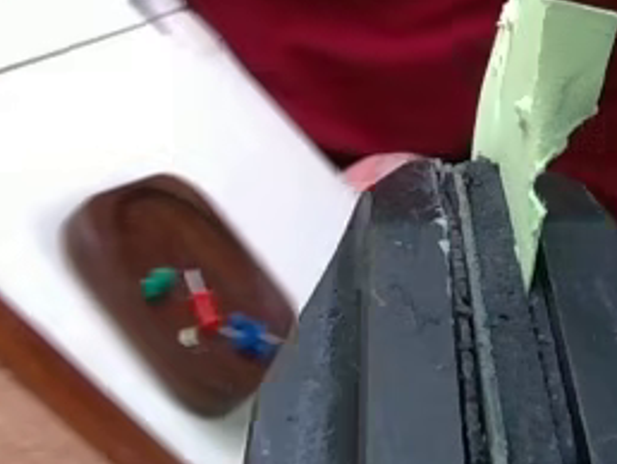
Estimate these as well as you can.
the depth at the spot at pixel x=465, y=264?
Roughly 74 millimeters.
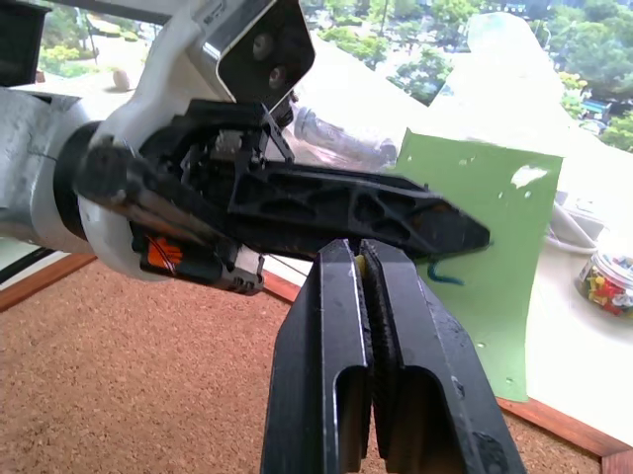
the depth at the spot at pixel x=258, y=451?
Roughly 199 millimeters.
